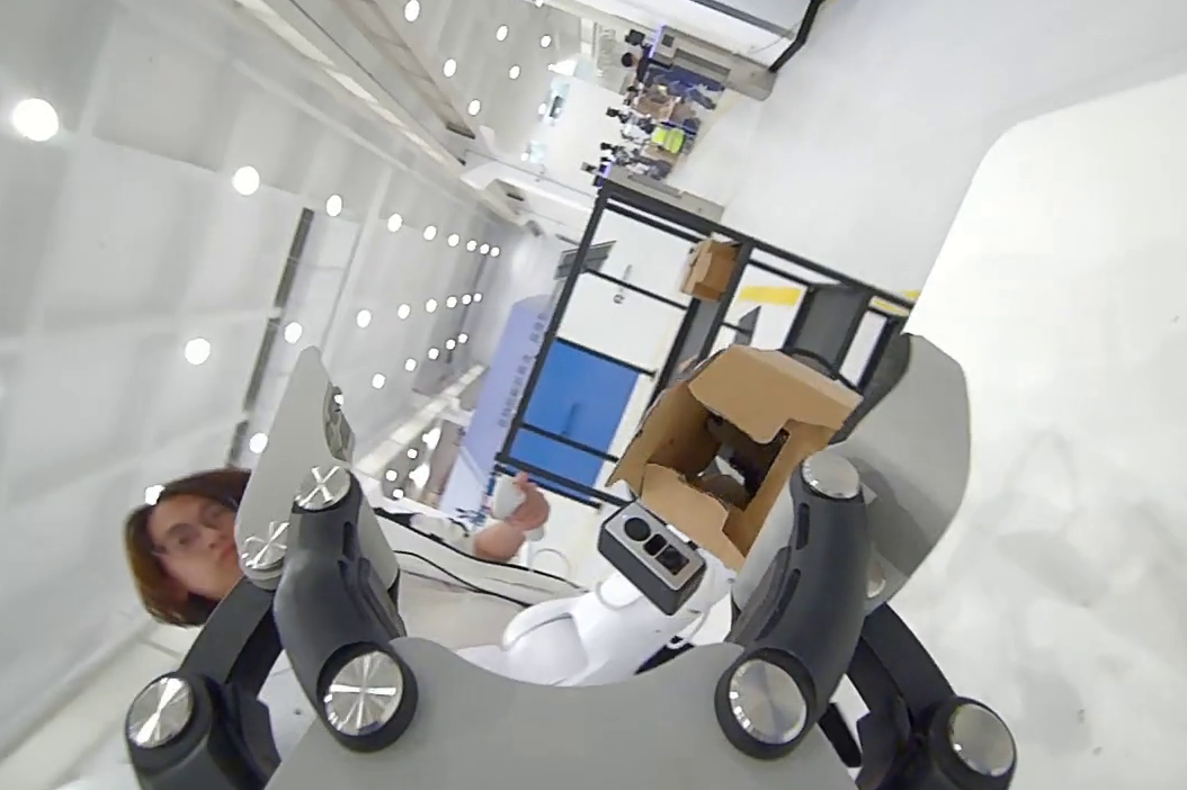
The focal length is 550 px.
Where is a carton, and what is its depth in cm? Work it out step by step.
Pixel: (713, 258)
Endpoints: (699, 299), (718, 241)
Size in the image = √((718 − 699)² + (299 − 241)²) = 61 px
True size ≈ 16.7 cm
Depth = focal length × true size / size in the image = 550 × 16.7 / 61 = 150.6 cm
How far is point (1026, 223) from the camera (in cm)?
47.6
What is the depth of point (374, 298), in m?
5.996
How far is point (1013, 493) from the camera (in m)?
0.397
